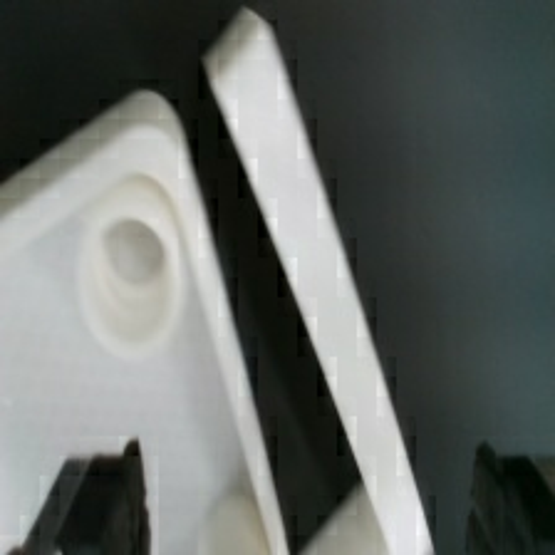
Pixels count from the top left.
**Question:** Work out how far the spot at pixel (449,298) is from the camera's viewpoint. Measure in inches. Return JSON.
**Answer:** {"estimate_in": 8.2}

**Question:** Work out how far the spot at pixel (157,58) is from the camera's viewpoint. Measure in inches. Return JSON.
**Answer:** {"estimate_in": 5.6}

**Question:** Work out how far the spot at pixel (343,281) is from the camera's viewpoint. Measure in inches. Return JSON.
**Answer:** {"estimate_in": 6.0}

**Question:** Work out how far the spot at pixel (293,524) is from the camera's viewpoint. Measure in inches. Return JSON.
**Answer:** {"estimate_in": 8.4}

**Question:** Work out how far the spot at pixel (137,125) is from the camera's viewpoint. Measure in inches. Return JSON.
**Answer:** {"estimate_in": 5.6}

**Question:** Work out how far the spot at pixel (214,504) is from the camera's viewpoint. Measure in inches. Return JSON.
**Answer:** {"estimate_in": 7.6}

